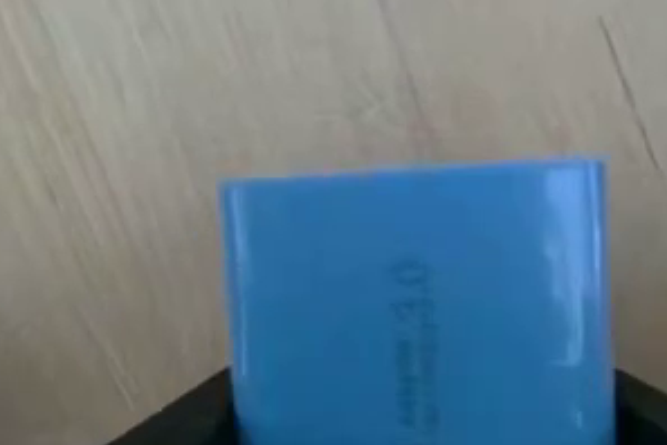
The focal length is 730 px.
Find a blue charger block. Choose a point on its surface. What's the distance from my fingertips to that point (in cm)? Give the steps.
Where the fingertips would meet: pixel (428, 398), depth ≈ 10.9 cm
Blue charger block: pixel (421, 286), depth ≈ 8.1 cm
Forward = object depth - fingertip depth = 8.1 - 10.9 = -2.8 cm
Right of the fingertips ≈ -0.3 cm
Down from the fingertips ≈ -1.7 cm
Distance = sqrt(forward^2 + right^2 + down^2) = sqrt((-2.8)^2 + (-0.3)^2 + (-1.7)^2) = 3.3 cm
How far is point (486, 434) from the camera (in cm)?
8.3
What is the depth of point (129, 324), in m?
0.107
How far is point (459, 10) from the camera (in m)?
0.100
